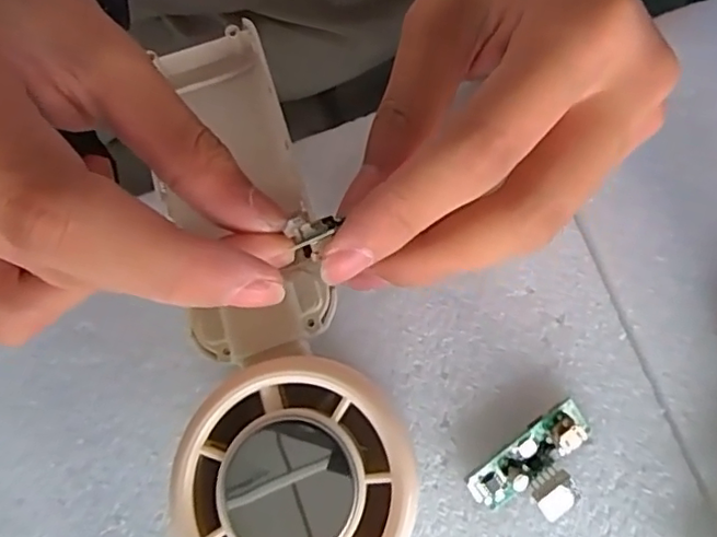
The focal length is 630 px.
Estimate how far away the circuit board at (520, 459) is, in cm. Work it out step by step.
Endpoints: (476, 503), (582, 414)
True span ≈ 4.0 cm
Span in pixels = √((582 − 476)² + (503 − 414)²) = 138 px
Depth = focal length × true span / span in pixels = 630 × 4.0 / 138 = 18.3 cm
